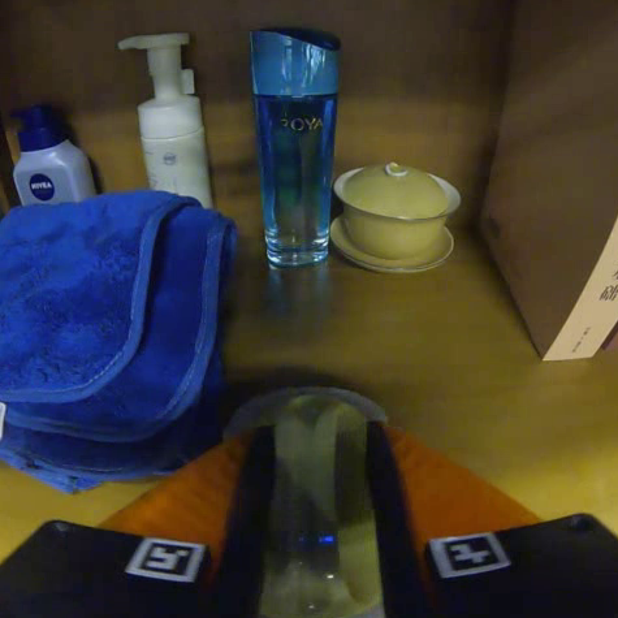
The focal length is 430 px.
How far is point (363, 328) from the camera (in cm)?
26.2
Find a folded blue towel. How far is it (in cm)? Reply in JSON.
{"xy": [74, 335], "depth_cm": 15.7}
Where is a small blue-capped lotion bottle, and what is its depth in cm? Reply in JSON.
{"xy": [50, 159], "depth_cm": 27.1}
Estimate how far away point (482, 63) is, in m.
0.276
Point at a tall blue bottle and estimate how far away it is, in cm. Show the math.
Pixel: (294, 146)
Edges: (256, 148), (335, 148)
Size in pixels = 335 - 256 = 79 px
Physical size ≈ 5.0 cm
Distance = focal length · physical size / size in pixels = 430 · 5.0 / 79 = 27.2 cm
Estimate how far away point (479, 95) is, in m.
0.294
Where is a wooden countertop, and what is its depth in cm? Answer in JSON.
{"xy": [510, 393], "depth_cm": 21.2}
